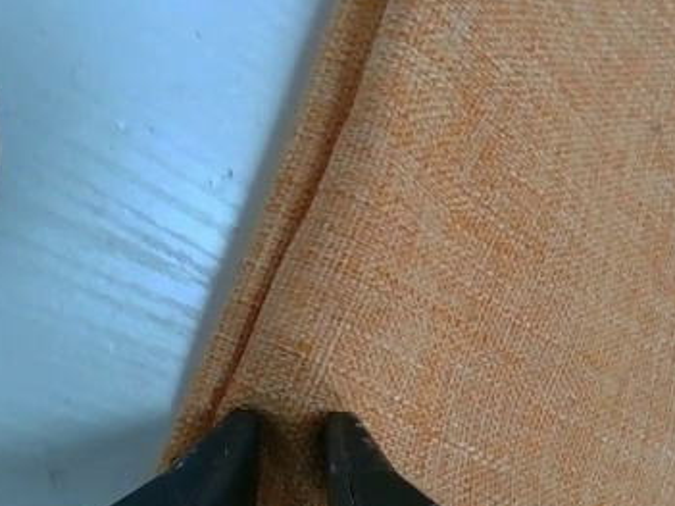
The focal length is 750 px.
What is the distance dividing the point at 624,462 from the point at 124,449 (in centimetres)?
12.4

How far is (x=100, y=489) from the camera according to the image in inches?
5.56

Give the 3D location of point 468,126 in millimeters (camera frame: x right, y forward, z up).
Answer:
(28, 167, 27)

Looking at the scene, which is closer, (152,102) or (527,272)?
(152,102)

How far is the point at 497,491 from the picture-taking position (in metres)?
0.17

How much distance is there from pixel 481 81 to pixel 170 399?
3.75 inches

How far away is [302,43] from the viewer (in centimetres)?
16.9

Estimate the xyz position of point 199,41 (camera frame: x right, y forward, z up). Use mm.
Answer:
(-28, 158, 42)

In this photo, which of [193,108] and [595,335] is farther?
[595,335]

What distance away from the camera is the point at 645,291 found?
194 millimetres

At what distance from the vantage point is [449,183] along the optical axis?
16.4 centimetres

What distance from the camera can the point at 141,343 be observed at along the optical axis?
0.15 meters

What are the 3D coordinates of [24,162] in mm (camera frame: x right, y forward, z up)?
(-57, 139, 16)

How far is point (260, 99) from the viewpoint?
0.536 feet

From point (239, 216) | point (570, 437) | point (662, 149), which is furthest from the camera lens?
point (662, 149)

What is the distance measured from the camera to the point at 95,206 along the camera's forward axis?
0.14m

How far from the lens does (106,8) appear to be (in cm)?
14.9

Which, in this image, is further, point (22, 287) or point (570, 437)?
point (570, 437)

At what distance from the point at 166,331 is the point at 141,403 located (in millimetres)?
15

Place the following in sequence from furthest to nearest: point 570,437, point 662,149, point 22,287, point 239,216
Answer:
point 662,149
point 570,437
point 239,216
point 22,287

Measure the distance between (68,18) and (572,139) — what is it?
11.4 centimetres

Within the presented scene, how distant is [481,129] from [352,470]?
0.299ft

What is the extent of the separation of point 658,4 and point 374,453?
14.8 cm
